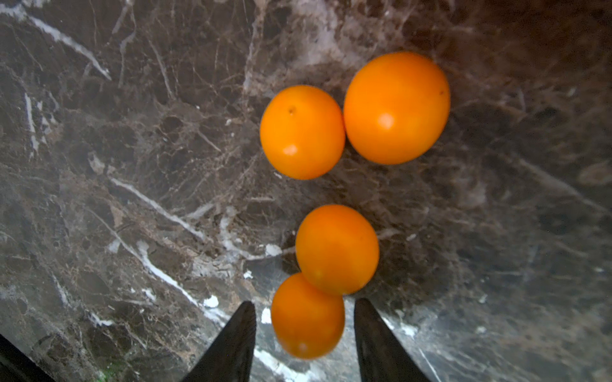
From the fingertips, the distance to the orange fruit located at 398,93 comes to 8.8 cm.
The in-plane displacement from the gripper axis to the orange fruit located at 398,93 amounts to 2.7 cm right and 8.3 cm up.
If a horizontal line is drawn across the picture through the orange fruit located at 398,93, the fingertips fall below it.
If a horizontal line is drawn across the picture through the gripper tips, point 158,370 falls below it.
